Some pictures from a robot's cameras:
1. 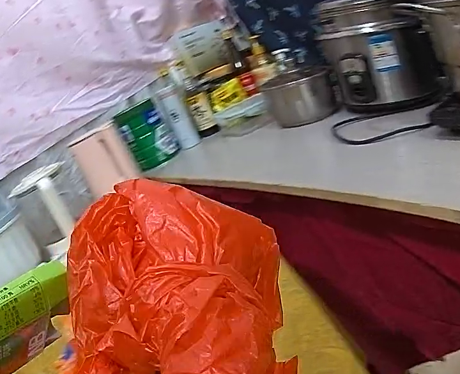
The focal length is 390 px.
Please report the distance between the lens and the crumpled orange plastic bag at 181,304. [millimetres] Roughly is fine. 112 mm.
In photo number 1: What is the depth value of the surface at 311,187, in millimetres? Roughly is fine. 578 mm.
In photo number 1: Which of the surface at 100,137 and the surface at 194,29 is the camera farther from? The surface at 194,29.
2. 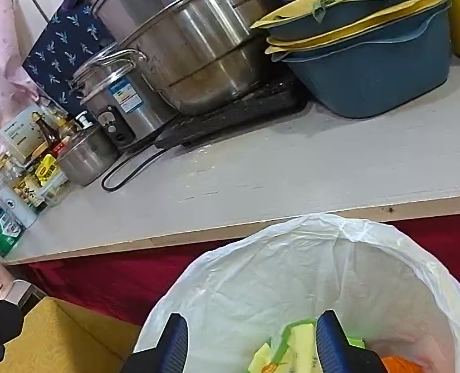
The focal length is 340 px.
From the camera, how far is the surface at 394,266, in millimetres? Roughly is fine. 221 mm.
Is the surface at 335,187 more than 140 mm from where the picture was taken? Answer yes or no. Yes.
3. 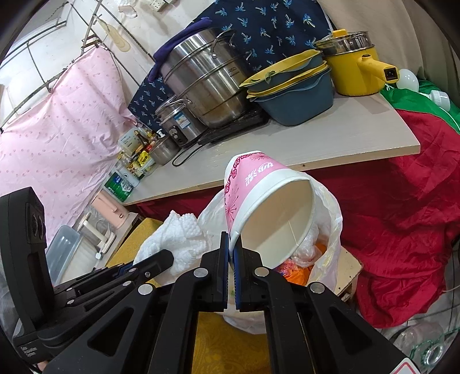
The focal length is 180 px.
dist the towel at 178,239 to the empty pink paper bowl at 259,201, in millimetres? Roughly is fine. 97 mm.
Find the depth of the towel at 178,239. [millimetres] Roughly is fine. 158 mm.
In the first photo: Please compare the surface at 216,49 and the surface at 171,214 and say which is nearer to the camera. The surface at 171,214.
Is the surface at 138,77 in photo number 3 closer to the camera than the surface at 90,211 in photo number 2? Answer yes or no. No.
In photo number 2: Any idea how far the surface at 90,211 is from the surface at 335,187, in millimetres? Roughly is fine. 535 mm.
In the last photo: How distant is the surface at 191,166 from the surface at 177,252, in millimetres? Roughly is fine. 474 mm.
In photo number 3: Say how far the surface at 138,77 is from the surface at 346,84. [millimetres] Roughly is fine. 1323 mm.
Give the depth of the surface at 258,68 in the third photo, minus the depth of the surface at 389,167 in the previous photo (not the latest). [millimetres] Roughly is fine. 412 mm.
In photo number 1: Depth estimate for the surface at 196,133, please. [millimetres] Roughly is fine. 1152 mm.
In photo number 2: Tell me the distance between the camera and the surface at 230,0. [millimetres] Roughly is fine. 440 mm.
